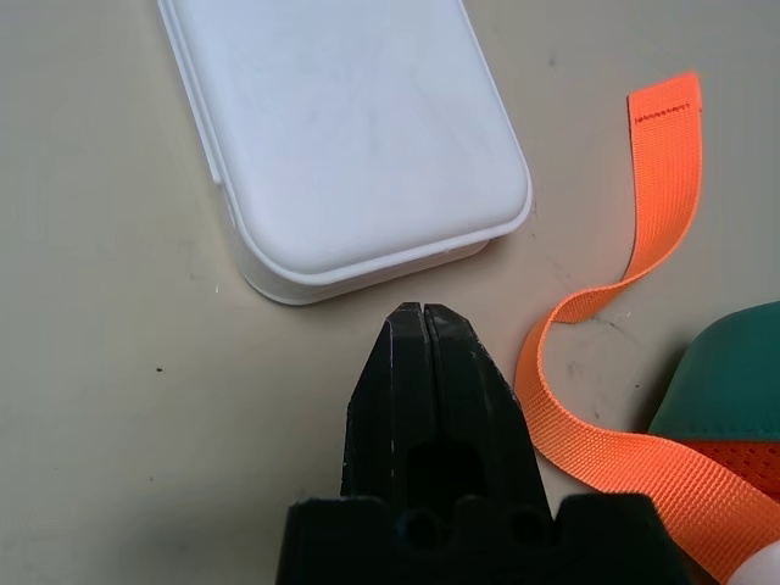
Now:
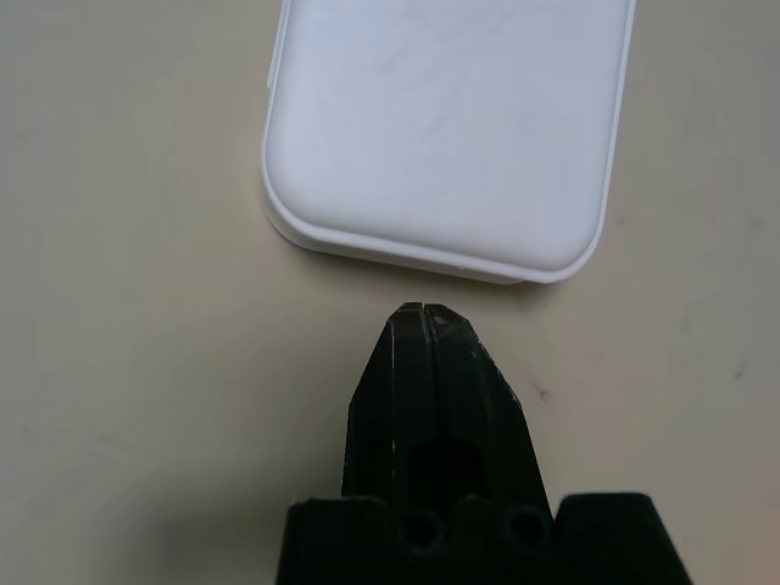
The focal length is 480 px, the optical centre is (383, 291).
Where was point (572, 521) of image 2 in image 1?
on the gripper
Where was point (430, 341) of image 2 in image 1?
on the gripper
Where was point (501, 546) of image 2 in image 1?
on the gripper
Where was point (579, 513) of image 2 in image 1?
on the gripper
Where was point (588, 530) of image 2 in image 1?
on the gripper
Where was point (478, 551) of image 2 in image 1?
on the gripper
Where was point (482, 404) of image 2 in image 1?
on the gripper
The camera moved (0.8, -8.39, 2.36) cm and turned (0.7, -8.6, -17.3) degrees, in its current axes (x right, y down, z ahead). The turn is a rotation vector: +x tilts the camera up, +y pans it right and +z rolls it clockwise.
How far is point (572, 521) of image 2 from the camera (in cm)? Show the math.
Same point in image 1: it moves with the camera, so can't triangulate
Estimated depth: about 6.3 cm
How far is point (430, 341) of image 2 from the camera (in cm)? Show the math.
Same point in image 1: it moves with the camera, so can't triangulate
Estimated depth: about 9.8 cm
